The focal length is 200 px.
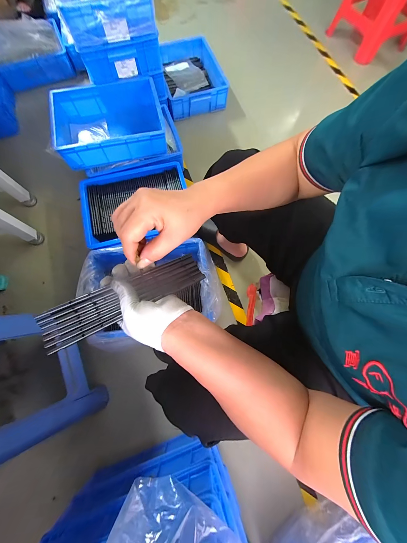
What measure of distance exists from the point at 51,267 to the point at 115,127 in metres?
0.708

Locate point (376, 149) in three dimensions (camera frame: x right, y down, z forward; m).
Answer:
(0.157, -0.111, 0.182)

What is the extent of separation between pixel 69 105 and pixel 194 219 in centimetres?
105.1

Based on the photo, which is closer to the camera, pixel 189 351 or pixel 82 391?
pixel 189 351

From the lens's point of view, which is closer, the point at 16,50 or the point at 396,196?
the point at 396,196

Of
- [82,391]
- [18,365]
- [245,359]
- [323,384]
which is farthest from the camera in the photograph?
[18,365]

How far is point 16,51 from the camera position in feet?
3.508

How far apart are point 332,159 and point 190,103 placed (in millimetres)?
1059

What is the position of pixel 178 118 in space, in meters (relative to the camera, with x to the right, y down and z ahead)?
(-0.132, -0.815, 1.065)

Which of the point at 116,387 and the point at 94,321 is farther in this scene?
the point at 116,387

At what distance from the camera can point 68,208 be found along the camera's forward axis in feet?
3.106

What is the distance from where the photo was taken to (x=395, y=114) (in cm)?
16.4

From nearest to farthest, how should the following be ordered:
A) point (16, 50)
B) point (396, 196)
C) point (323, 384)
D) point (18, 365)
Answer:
point (396, 196)
point (323, 384)
point (18, 365)
point (16, 50)

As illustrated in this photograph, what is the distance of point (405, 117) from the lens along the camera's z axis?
157mm

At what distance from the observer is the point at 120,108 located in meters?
0.897

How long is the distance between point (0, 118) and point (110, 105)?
1.932 ft

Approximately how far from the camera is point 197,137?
39.14 inches

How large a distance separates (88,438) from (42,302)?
48.9 cm

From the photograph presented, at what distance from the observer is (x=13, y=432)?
398 millimetres

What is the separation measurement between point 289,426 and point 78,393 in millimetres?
596

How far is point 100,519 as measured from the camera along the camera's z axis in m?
0.406

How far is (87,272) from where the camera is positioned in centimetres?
67.8

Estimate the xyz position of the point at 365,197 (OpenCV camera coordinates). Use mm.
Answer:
(169, -78, 209)
